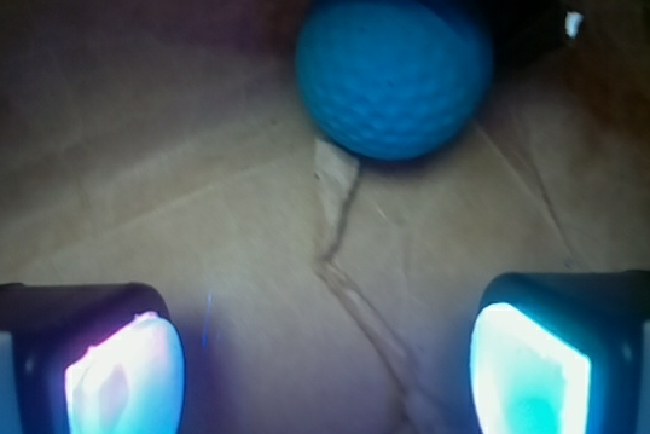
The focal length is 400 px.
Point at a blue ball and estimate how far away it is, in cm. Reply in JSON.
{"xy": [394, 50], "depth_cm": 7.0}
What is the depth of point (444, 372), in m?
0.078
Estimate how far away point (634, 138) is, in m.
0.084
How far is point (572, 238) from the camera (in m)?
0.091
